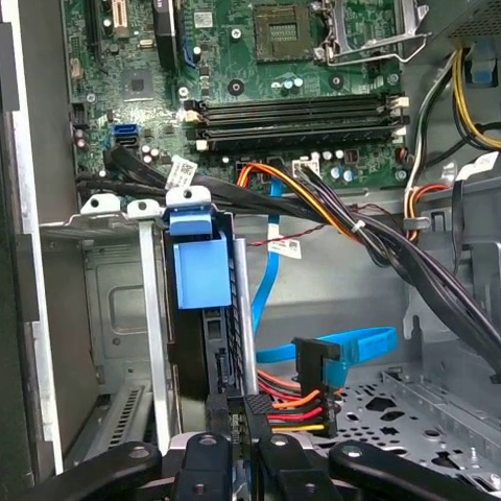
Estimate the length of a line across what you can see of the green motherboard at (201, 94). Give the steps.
Actual size ≈ 23.7 cm
Endpoints: (70, 94), (399, 94)
Size in pixels = 399 - 70 = 329 px
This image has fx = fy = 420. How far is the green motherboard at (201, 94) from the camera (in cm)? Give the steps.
Depth = focal length × actual size / size in pixels = 420 × 23.7 / 329 = 30.3 cm
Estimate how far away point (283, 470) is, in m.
0.099
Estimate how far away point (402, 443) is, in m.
0.225
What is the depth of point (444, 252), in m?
0.257
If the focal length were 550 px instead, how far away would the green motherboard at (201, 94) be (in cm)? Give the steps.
Depth = focal length × actual size / size in pixels = 550 × 23.7 / 329 = 39.6 cm
